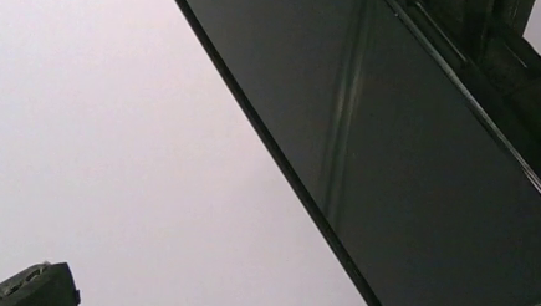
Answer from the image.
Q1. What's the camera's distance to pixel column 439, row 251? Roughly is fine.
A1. Roughly 12 cm from the viewpoint.

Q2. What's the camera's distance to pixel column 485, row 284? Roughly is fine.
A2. Roughly 11 cm from the viewpoint.

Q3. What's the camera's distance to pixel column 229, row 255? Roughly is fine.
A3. Roughly 47 cm from the viewpoint.

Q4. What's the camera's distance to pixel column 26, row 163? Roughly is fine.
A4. Roughly 42 cm from the viewpoint.

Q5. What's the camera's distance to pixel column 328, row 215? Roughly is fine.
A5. Roughly 15 cm from the viewpoint.

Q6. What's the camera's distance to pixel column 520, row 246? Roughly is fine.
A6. Roughly 10 cm from the viewpoint.

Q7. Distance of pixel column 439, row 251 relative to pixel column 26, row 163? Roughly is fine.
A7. 37 cm

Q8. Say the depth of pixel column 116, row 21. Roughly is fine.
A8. Pixel column 116, row 21 sits about 39 cm away.

